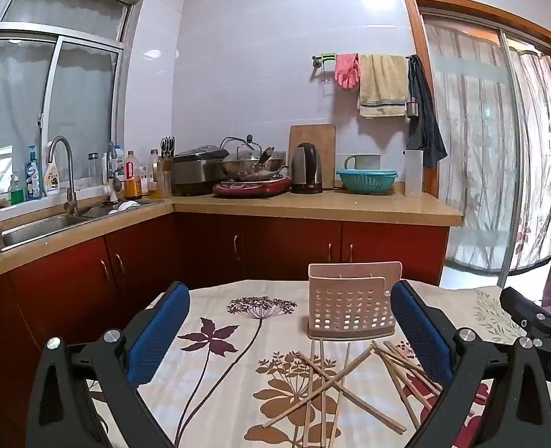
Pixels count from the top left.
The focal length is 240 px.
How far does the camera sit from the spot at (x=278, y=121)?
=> About 132.6 centimeters
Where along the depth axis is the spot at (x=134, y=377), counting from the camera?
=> About 5.9 centimeters
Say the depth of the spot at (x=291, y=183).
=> About 112.9 centimeters
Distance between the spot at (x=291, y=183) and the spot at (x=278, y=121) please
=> About 45.1 centimeters
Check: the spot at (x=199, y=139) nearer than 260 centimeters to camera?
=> Yes
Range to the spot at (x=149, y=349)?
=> About 7.2 centimeters
